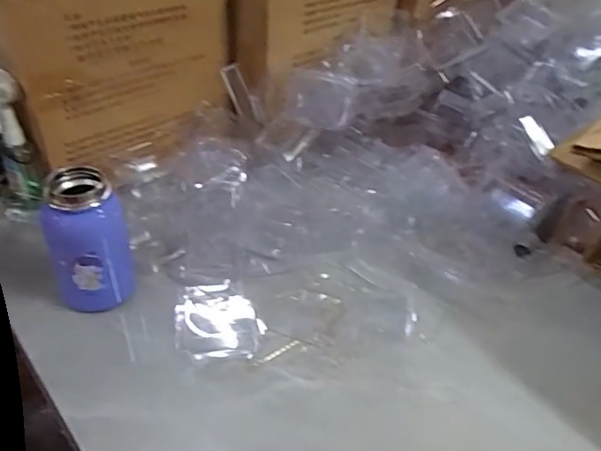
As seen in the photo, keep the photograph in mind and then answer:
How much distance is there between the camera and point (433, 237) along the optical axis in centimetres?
69.4

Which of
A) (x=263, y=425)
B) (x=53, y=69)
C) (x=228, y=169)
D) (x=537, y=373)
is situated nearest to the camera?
(x=263, y=425)

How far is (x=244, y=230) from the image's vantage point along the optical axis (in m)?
0.650

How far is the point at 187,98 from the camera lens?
0.727 meters

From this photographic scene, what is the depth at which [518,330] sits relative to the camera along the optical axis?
57.9 centimetres

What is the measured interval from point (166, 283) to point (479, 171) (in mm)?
452

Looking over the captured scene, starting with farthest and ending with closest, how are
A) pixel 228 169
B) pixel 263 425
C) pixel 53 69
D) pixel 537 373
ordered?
pixel 228 169
pixel 53 69
pixel 537 373
pixel 263 425

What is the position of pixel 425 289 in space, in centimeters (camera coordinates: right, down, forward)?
(14.8, 7.6, 62.8)

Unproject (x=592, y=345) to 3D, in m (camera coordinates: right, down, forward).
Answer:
(0.312, 0.129, 0.566)

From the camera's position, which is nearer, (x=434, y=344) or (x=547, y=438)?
(x=547, y=438)

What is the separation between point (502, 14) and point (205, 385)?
24.73 inches

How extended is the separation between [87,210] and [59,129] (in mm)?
206

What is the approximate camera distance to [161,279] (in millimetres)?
607

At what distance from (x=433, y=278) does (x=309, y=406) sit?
0.239 m

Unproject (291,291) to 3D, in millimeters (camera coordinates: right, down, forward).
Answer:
(-11, 75, 604)

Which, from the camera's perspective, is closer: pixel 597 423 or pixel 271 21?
pixel 597 423

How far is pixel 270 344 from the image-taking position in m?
0.546

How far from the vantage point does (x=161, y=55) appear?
674 mm

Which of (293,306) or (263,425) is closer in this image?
(263,425)

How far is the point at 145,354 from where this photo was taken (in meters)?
0.529

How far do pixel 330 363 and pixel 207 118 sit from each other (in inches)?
15.69

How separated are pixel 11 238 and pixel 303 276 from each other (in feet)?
1.179

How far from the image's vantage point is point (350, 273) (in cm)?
63.6
